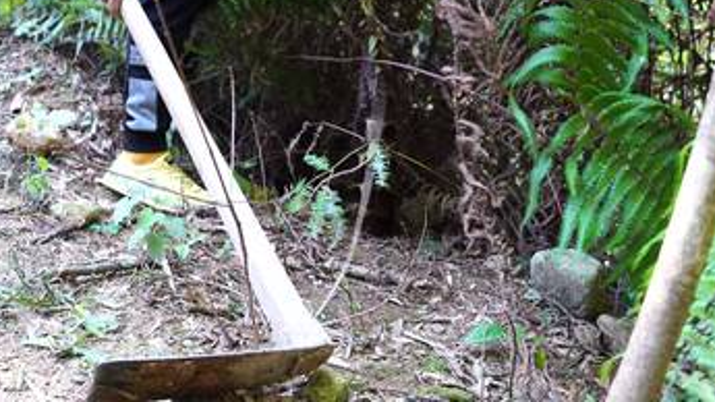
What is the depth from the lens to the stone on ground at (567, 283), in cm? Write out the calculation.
Edge pixels: (529, 282), (604, 282)
True size across the line of sight ≈ 17.6 cm
Size in pixels = 604 - 529 = 75 px
Focal length ≈ 990 px
Distance from the camera = focal length × true size / size in pixels = 990 × 17.6 / 75 = 232.3 cm
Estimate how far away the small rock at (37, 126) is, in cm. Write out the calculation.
Edge pixels: (7, 124), (74, 124)
True size across the line of sight ≈ 19.3 cm
Size in pixels = 74 - 7 = 67 px
Distance from the camera = focal length × true size / size in pixels = 990 × 19.3 / 67 = 285.2 cm
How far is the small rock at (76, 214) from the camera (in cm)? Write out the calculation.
Edge pixels: (51, 212), (110, 210)
True size across the line of sight ≈ 14.7 cm
Size in pixels = √((110 - 51)² + (212 - 210)²) = 59 px
Distance from the camera = focal length × true size / size in pixels = 990 × 14.7 / 59 = 246.7 cm
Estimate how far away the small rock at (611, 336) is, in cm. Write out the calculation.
Edge pixels: (614, 316), (614, 354)
True size across the line of sight ≈ 8.3 cm
Size in pixels = 354 - 316 = 38 px
Distance from the camera = focal length × true size / size in pixels = 990 × 8.3 / 38 = 216.2 cm
